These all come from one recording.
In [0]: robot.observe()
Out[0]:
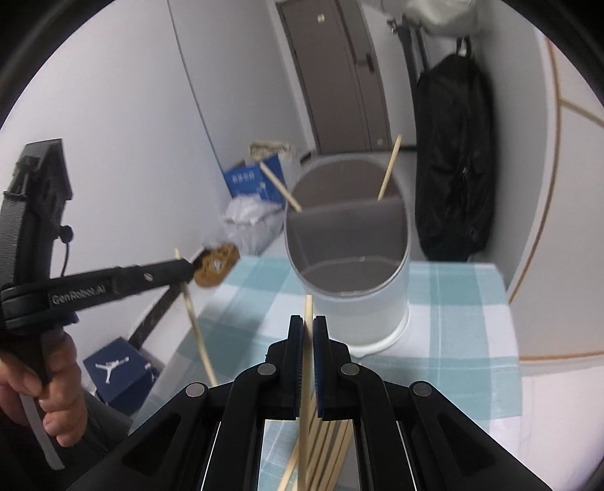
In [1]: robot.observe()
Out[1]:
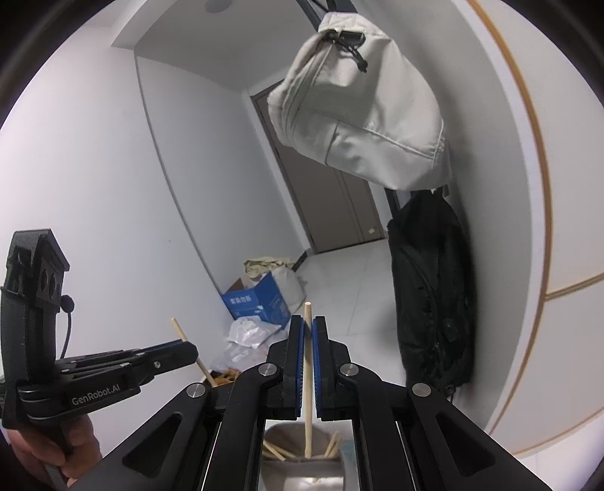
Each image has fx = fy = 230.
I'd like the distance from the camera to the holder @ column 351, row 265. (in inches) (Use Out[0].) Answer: 7.6 inches.
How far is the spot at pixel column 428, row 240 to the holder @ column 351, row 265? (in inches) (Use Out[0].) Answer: 14.0 inches.
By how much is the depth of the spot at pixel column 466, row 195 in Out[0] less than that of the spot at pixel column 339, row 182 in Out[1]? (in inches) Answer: 76.4 inches.
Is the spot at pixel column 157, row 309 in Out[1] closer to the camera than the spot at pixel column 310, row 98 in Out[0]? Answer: Yep.
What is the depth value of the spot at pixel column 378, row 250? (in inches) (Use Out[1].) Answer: 84.0 inches.
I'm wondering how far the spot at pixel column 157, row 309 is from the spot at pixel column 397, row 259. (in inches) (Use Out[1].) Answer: 45.3 inches.
